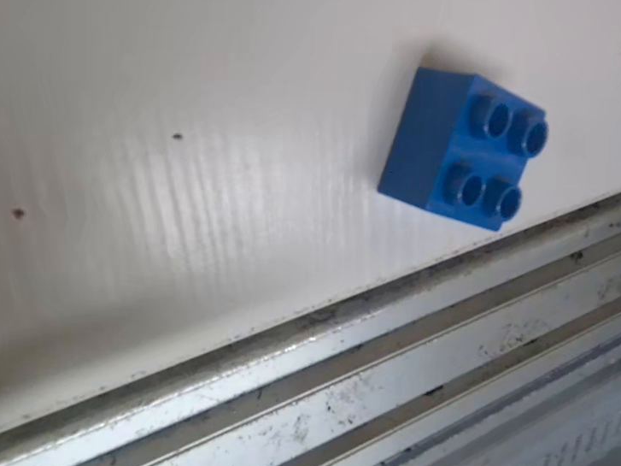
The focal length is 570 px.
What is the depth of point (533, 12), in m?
0.157
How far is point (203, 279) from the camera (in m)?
0.140
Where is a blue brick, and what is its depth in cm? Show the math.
Pixel: (469, 139)
Opposite edges: (399, 125), (524, 167)
Apparent span = √((524 − 399)² + (167 − 125)²) = 132 px
Real span ≈ 3.5 cm
Distance = focal length × real span ÷ apparent span = 570 × 3.5 ÷ 132 = 15.1 cm
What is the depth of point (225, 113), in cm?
12.6
